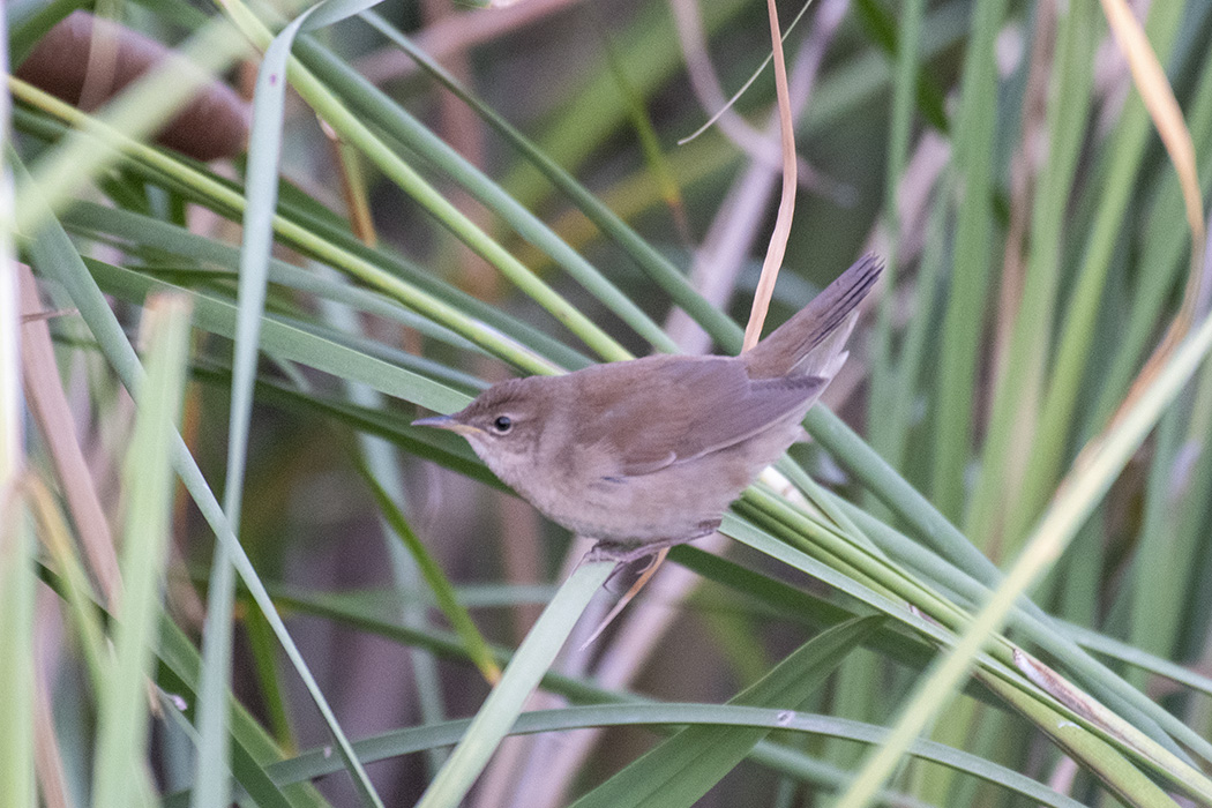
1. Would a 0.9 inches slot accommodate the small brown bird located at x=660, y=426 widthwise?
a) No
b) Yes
a
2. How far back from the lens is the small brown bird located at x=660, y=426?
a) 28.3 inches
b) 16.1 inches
b
